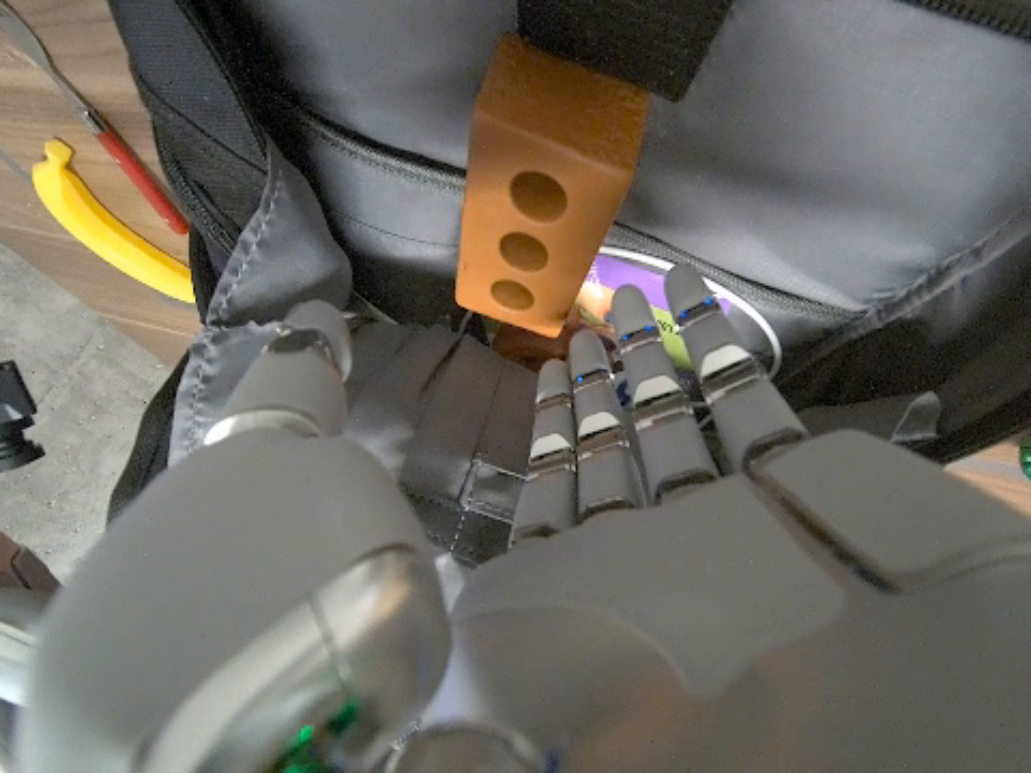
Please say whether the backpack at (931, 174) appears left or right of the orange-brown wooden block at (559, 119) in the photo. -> right
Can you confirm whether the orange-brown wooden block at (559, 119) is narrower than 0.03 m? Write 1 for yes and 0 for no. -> 0
